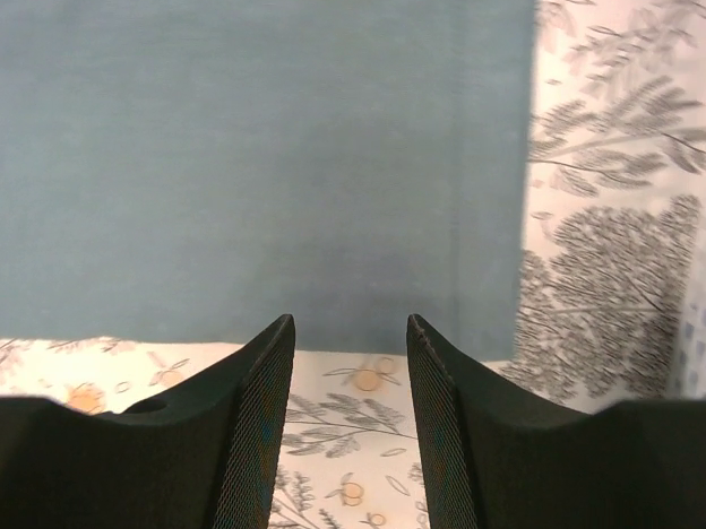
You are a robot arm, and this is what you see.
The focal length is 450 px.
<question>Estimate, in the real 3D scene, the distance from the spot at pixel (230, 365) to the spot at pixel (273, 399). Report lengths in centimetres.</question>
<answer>Roughly 1.7 cm in a straight line.</answer>
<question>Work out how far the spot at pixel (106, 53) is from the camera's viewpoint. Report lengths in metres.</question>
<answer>About 0.165 m from the camera.</answer>
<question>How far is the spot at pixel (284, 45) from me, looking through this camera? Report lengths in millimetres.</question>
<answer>Roughly 159 mm from the viewpoint.</answer>
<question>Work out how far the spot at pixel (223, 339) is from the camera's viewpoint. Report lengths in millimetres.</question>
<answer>Roughly 194 mm.</answer>
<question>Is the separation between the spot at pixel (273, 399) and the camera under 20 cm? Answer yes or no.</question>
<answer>Yes.</answer>
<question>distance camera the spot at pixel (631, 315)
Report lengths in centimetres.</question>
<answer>Depth: 17.3 cm.</answer>
